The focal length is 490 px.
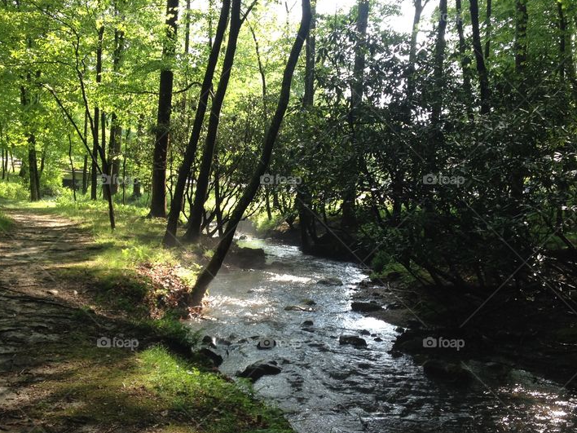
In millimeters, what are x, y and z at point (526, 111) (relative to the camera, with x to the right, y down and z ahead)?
(4403, -1947, 9371)

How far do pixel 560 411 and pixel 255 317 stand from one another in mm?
6488

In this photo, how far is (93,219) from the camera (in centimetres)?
1758

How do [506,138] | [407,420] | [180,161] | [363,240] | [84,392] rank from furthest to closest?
[180,161]
[363,240]
[506,138]
[407,420]
[84,392]

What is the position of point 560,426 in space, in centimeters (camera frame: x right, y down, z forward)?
(387, 300, 710)

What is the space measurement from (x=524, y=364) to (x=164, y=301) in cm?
725

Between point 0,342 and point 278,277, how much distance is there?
10821 millimetres

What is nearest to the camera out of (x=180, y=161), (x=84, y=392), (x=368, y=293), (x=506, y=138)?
(x=84, y=392)

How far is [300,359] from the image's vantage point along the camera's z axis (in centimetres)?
931

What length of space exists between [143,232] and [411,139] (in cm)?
935

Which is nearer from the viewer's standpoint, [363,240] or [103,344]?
[103,344]

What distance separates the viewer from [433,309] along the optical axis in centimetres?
1230

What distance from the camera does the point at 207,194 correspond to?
16537 millimetres

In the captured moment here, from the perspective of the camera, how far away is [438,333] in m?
10.8

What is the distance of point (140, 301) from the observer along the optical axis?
9.67 meters

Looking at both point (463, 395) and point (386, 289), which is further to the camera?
point (386, 289)

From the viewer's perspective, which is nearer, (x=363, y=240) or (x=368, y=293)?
(x=363, y=240)

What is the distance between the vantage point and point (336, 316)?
1241cm

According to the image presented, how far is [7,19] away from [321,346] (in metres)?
12.7

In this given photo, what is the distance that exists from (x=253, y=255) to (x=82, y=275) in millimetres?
8579

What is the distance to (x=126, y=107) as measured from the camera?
16.3 metres

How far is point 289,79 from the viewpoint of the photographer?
10.2m

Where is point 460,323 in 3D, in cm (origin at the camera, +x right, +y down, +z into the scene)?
(382, 239, 1104)
